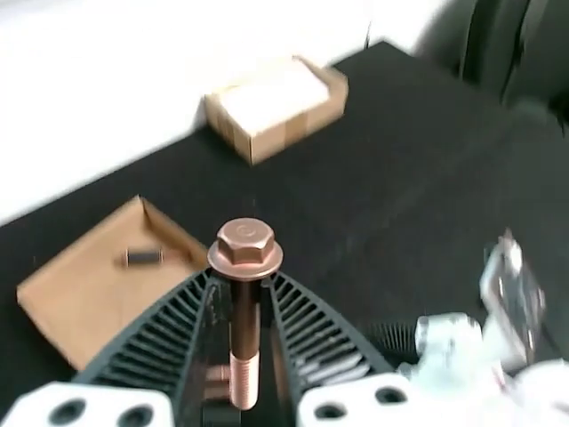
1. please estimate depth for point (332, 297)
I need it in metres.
Looks like 0.445 m.
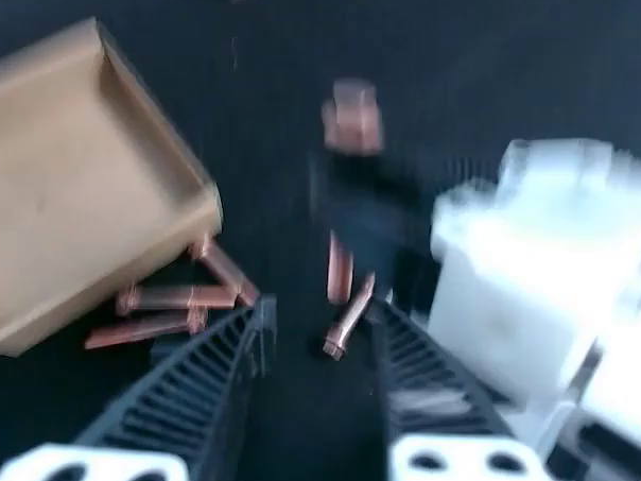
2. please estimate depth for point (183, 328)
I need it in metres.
Looks like 0.308 m.
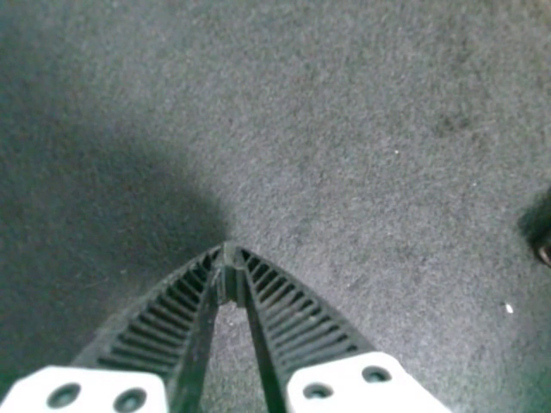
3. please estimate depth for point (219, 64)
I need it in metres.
Looks like 0.130 m.
